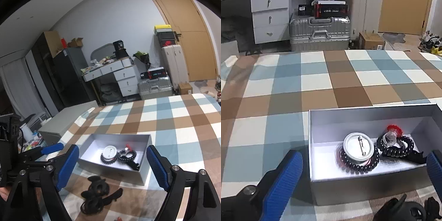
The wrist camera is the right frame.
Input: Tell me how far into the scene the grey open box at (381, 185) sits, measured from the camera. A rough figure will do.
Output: 17 cm
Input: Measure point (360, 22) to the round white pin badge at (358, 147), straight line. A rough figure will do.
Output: 152 cm
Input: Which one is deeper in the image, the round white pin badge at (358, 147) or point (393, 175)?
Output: The round white pin badge at (358, 147)
